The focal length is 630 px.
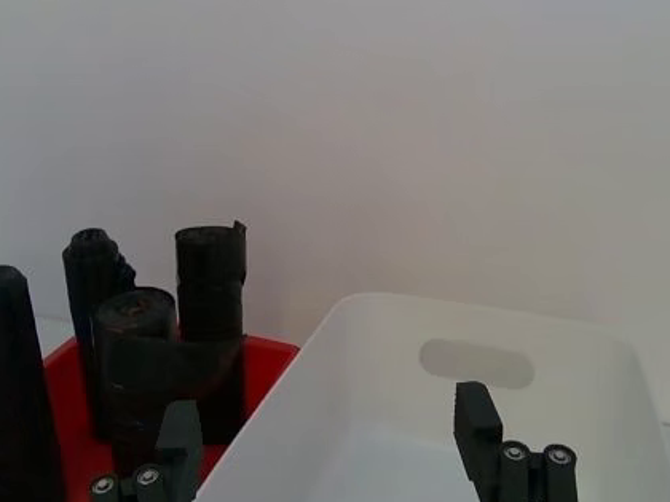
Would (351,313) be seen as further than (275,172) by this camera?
No

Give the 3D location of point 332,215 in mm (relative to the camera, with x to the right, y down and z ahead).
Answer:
(-2, -30, 530)

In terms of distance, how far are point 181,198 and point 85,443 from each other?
218 mm

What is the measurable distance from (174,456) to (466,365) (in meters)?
0.340

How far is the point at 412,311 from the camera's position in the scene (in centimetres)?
45.8

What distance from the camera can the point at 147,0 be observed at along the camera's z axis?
1.640ft

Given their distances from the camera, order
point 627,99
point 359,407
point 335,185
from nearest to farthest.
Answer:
1. point 627,99
2. point 359,407
3. point 335,185

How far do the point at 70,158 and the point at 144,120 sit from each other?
91 millimetres

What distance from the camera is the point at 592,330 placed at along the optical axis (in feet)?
1.393

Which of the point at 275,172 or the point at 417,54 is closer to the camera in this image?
the point at 417,54

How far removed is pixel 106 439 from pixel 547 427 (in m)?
0.321

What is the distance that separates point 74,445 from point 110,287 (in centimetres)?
13.2

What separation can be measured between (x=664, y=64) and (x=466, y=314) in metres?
0.215

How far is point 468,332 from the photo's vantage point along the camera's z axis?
450mm

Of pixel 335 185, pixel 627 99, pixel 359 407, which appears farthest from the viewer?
pixel 335 185

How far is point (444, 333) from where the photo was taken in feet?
1.494

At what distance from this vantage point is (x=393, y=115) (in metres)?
0.484

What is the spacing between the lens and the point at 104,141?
1.835 feet

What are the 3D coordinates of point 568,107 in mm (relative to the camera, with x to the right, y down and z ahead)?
(167, -103, 448)

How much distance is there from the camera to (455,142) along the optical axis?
47.9cm

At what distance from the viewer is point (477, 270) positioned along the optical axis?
0.514 metres

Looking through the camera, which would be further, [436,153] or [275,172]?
[275,172]

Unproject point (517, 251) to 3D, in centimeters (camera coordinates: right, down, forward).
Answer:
(14.3, 0.0, 50.0)
